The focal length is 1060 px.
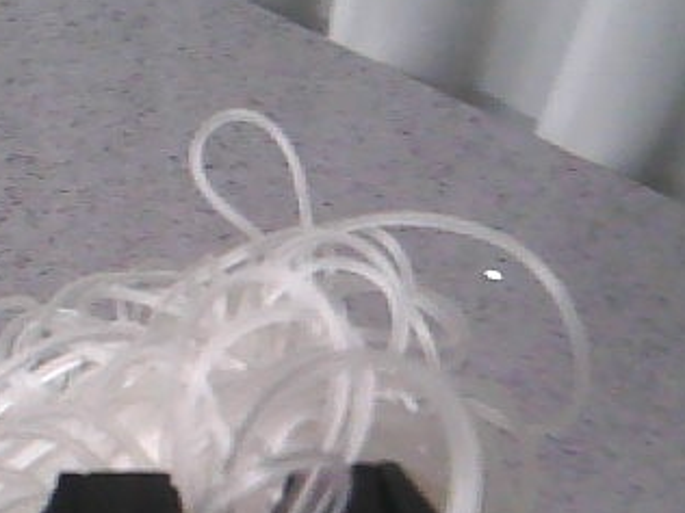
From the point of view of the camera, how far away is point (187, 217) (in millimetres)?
507

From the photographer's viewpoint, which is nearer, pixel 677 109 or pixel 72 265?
pixel 72 265

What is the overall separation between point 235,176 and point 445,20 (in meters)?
0.157

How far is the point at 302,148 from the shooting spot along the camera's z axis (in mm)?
551

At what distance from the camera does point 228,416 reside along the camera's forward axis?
17.1 cm

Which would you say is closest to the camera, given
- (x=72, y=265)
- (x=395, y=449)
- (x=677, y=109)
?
(x=395, y=449)

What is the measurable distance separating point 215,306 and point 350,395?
0.042 metres

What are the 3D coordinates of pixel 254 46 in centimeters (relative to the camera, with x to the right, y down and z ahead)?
(-5.0, -11.9, 60.3)

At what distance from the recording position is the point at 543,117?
58.3cm

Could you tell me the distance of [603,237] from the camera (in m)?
0.536

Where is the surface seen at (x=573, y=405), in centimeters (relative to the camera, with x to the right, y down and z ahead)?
(9.5, 6.2, 46.2)

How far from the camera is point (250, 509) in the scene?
111mm

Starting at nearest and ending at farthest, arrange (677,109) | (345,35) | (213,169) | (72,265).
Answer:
(72,265) → (213,169) → (677,109) → (345,35)

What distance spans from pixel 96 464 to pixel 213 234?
336mm

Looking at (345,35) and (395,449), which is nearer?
(395,449)

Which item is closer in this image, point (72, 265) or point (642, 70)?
point (72, 265)

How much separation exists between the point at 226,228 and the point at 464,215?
0.118 metres

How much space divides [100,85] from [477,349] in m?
0.245

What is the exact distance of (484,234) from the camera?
20.53 inches

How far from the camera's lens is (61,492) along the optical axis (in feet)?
0.345

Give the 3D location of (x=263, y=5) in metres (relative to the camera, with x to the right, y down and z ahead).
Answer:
(-0.047, -0.150, 0.638)

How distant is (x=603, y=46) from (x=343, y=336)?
385 mm

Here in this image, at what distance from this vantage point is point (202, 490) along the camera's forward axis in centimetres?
14.2
